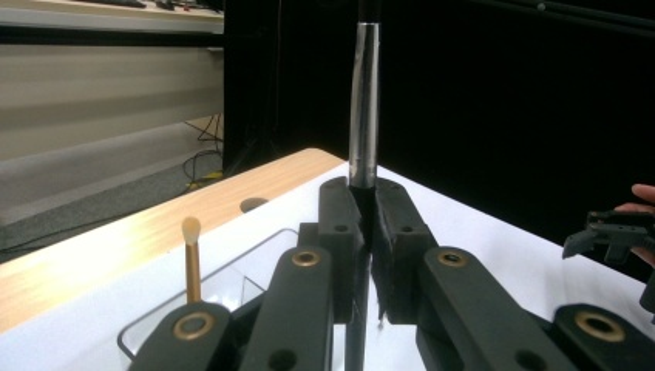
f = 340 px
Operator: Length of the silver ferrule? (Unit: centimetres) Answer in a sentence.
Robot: The length of the silver ferrule is about 4cm.
